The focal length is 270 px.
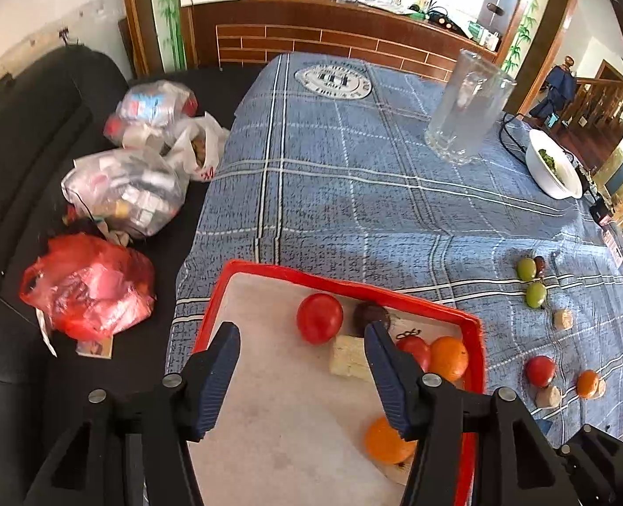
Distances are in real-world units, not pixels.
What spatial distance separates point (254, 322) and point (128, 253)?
439 millimetres

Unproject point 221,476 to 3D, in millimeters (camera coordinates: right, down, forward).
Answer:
(-56, 143, 122)

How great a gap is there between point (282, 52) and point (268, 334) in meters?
0.99

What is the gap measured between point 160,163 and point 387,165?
51.5 cm

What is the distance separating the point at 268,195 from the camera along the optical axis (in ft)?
0.79

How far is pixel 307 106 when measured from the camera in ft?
1.07

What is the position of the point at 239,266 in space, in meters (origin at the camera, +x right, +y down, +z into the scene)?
(-0.046, 0.009, 0.171)

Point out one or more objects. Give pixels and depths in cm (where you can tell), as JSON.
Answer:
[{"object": "red-rimmed tray", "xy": [271, 272], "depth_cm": 17.4}, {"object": "glass mug", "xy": [469, 109]}, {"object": "blue checked cloth", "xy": [337, 197], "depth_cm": 25.7}, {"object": "red bag", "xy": [86, 289], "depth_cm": 36.3}]

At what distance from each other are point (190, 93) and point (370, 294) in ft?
2.61

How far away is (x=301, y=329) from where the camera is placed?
0.17 metres

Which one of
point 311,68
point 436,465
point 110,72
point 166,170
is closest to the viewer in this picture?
point 436,465

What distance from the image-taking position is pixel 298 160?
27.1 cm

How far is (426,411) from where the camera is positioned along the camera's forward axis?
0.06m

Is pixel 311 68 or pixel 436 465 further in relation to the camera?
pixel 311 68

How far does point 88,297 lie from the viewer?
36.7cm

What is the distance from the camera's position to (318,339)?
165 millimetres

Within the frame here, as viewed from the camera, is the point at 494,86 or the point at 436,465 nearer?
the point at 436,465

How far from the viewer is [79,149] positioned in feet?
1.74
